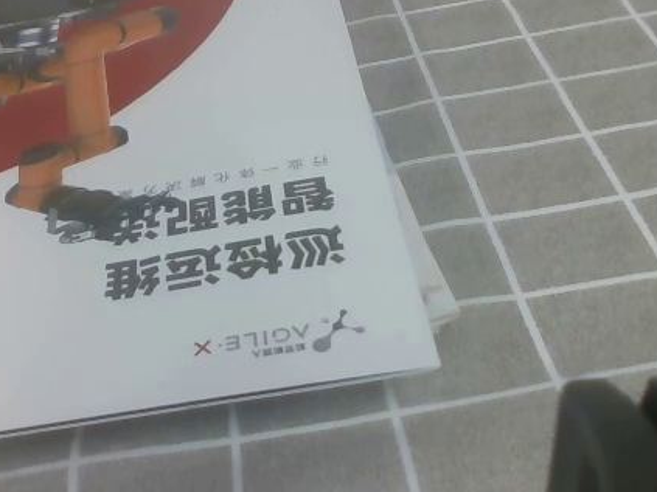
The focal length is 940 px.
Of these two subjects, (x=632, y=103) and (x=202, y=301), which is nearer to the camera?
(x=202, y=301)

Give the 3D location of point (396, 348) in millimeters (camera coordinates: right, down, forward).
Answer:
(19, 29, 267)

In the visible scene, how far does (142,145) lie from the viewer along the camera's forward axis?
358 millimetres

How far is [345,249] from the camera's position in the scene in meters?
0.301

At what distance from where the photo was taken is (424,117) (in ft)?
1.272

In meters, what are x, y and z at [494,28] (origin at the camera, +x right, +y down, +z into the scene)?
(0.074, -0.098, 0.433)

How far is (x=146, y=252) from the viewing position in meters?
0.312

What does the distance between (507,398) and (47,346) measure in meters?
0.139

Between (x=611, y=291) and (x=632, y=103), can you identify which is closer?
(x=611, y=291)

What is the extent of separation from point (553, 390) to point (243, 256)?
104mm

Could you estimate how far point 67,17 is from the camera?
1.446 ft

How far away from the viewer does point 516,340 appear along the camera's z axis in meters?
0.293

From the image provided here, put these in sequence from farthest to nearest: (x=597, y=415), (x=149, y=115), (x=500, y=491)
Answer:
(x=149, y=115) > (x=500, y=491) > (x=597, y=415)

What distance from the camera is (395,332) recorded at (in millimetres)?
271

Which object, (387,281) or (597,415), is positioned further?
(387,281)

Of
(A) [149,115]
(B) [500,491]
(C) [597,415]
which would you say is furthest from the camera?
(A) [149,115]

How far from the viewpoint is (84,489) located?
0.265 m

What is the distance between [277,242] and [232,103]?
0.089m

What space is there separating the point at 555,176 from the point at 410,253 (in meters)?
0.073

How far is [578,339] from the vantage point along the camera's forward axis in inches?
11.46

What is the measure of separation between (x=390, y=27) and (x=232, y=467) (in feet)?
0.821

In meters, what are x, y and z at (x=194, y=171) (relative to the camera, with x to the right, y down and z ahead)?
(-0.049, -0.027, 0.342)

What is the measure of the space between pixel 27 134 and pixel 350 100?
13.0cm
